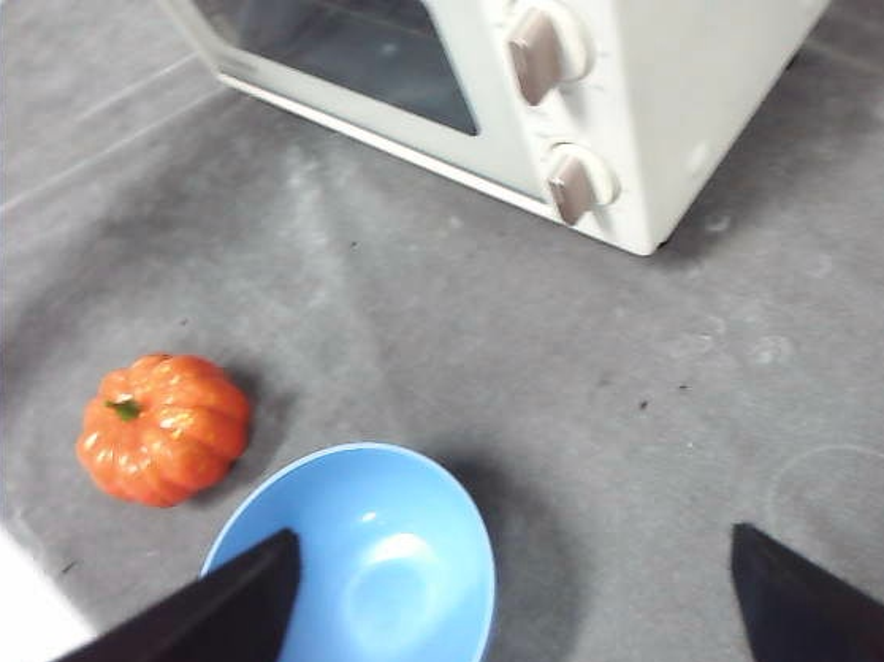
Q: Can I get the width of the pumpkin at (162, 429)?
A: 8.8 centimeters.
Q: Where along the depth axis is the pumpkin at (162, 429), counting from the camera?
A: 36.6 centimeters.
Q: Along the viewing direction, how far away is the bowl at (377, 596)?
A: 34.5 centimeters.
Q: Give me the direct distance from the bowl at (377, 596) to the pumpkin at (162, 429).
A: 14.0 centimeters.
